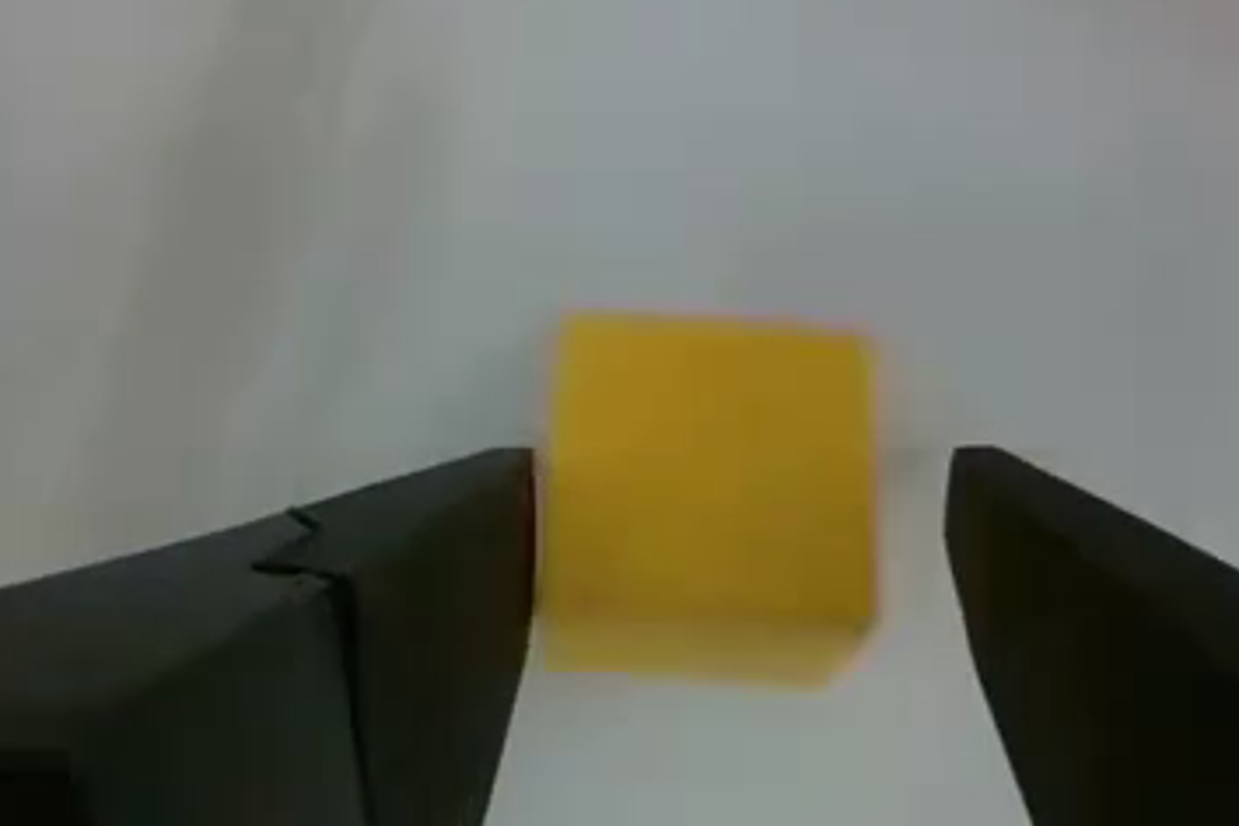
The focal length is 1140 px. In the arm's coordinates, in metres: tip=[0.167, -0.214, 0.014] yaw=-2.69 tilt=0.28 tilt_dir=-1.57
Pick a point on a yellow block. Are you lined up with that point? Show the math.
Yellow block: pixel (708, 495)
Spot straight below the gripper: (746, 502)
Error right in the image ≈ -0.004 m
Error up in the image ≈ 0.001 m
Image right, in the arm's axes = (cos(yaw), sin(yaw)) = (cos(-2.69), sin(-2.69)) = (-0.900, -0.436)
Image up, in the arm's axes = (-sin(yaw), cos(yaw)) = (0.436, -0.900)
Move = error right × image right + error up × image up = -0.004 × (-0.900, -0.436) + 0.001 × (0.436, -0.900) = (0.004, 0.001) m
Target = tip + move = (0.167, -0.214) + (0.004, 0.001) = (0.171, -0.213) m
Distance to move = √(0.004² + 0.001²) = 0.004 m
Lined up (within 0.02 m)? 0.004 < 0.02, so yes
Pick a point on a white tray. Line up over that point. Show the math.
White tray: pixel (1191, 85)
Spot straight below the gripper: (746, 502)
Error right in the image ≈ 0.064 m
Error up in the image ≈ 0.043 m
Image right, in the arm's axes = (cos(yaw), sin(yaw)) = (cos(-2.69), sin(-2.69)) = (-0.900, -0.436)
Image up, in the arm's axes = (-sin(yaw), cos(yaw)) = (0.436, -0.900)
Move = error right × image right + error up × image up = 0.064 × (-0.900, -0.436) + 0.043 × (0.436, -0.900) = (-0.039, -0.067) m
Target = tip + move = (0.167, -0.214) + (-0.039, -0.067) = (0.128, -0.281) m
Distance to move = √((-0.039)² + (-0.067)²) = 0.078 m
Already lined up (within 0.02 m)? 0.078 ≥ 0.02, so no
